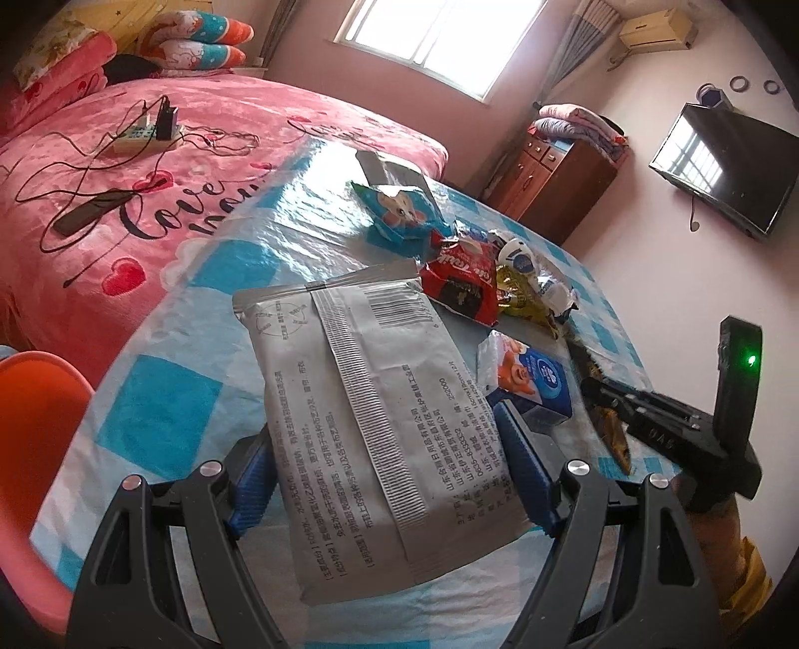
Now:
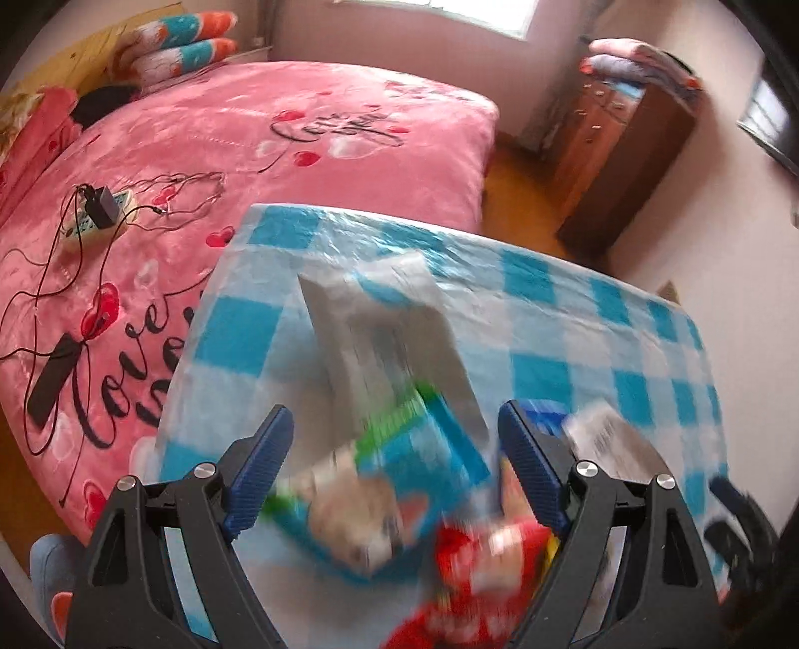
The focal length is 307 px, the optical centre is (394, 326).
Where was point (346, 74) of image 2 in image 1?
[333, 104]
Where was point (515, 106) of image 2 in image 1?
[465, 159]
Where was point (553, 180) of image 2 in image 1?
hidden
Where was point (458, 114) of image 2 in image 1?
[419, 147]
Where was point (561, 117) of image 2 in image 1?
[503, 171]
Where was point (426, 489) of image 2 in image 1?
[424, 213]
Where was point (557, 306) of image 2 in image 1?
[479, 214]
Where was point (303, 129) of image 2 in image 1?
[311, 128]
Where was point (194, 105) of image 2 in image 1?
[216, 93]
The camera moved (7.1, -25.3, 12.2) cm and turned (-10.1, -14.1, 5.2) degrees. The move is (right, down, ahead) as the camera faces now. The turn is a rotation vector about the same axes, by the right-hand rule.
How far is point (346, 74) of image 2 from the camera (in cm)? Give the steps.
In image 1: (333, 104)
Lens distortion: too large to triangulate
Depth ≈ 93.0 cm
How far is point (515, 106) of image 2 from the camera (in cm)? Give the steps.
In image 1: (465, 159)
Lens distortion: too large to triangulate
Depth ≈ 167.3 cm
